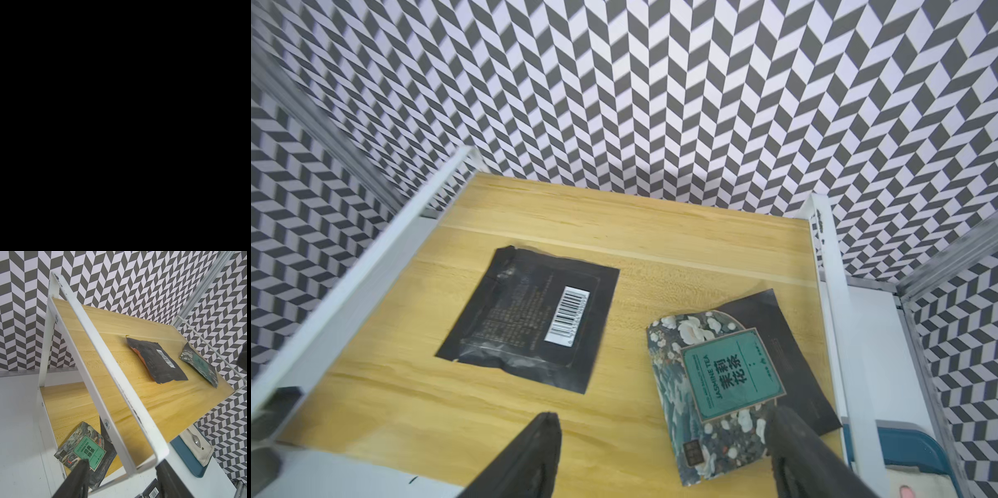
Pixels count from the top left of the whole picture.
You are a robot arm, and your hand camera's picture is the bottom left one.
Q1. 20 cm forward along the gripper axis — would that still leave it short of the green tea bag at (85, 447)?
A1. no

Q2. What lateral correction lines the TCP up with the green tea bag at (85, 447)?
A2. Something like 5 cm to the left.

